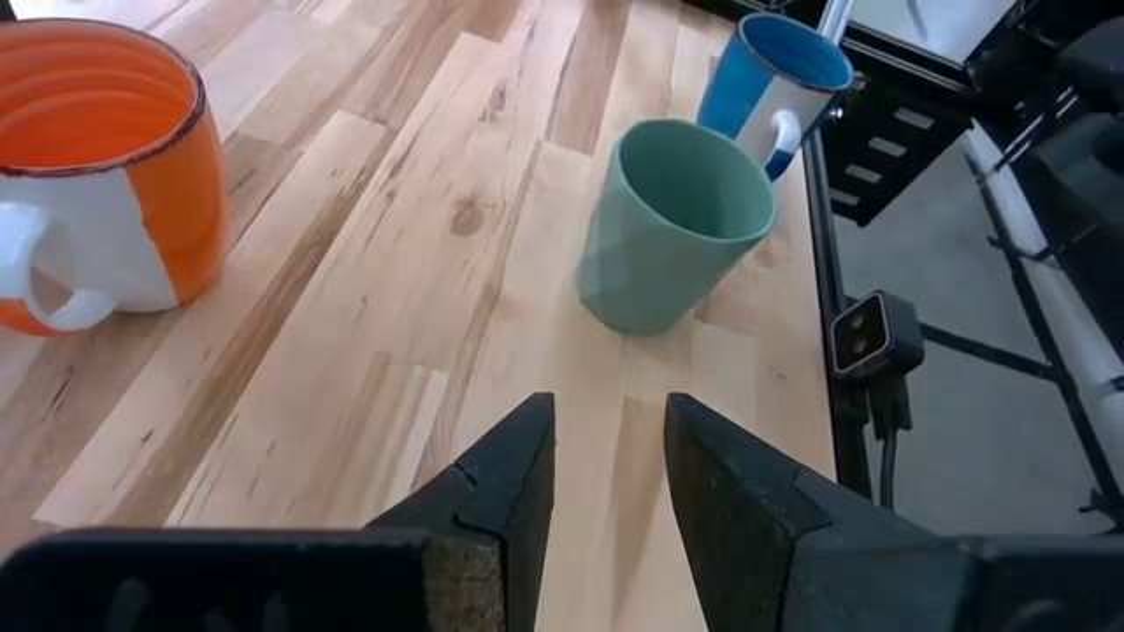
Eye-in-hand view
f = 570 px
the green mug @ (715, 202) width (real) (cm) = 8
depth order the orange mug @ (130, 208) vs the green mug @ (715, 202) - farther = green mug
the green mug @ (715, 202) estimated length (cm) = 12
